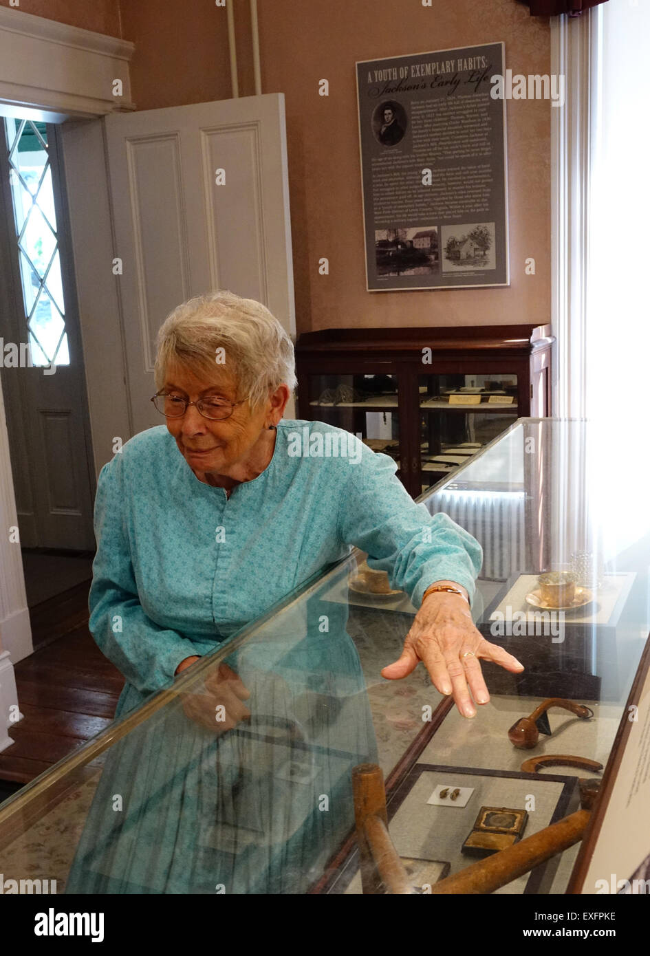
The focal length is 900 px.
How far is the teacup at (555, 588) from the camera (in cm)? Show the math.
Endpoints: (538, 588), (576, 588)
Actual size ≈ 6.3 cm
Apparent size = 576 − 538 = 38 px
Depth = focal length × actual size ÷ apparent size = 900 × 6.3 ÷ 38 = 149.2 cm
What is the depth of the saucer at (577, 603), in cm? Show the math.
Endpoints: (525, 602), (593, 598)
Actual size ≈ 11.2 cm
Apparent size = √((593 − 525)² + (602 − 598)²) = 68 px
Depth = focal length × actual size ÷ apparent size = 900 × 11.2 ÷ 68 = 148.2 cm
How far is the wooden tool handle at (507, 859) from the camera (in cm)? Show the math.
Endpoints: (432, 893), (589, 814)
Actual size ≈ 16.8 cm
Apparent size = √((589 − 432)² + (893 − 814)²) = 176 px
Depth = focal length × actual size ÷ apparent size = 900 × 16.8 ÷ 176 = 85.9 cm
